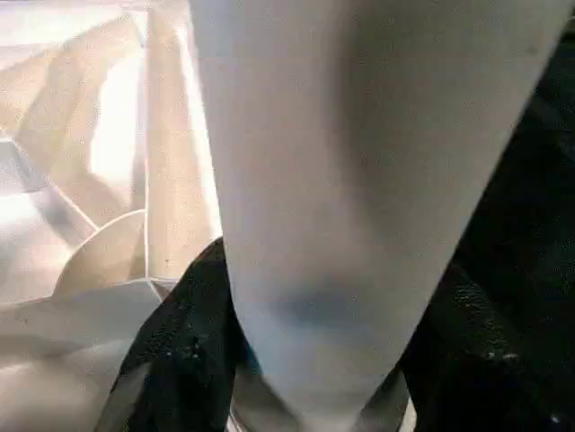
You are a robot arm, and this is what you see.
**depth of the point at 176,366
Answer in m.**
0.061 m.

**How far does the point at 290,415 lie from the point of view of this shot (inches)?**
Approximately 3.3 in.

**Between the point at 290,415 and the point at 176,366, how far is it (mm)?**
37 mm

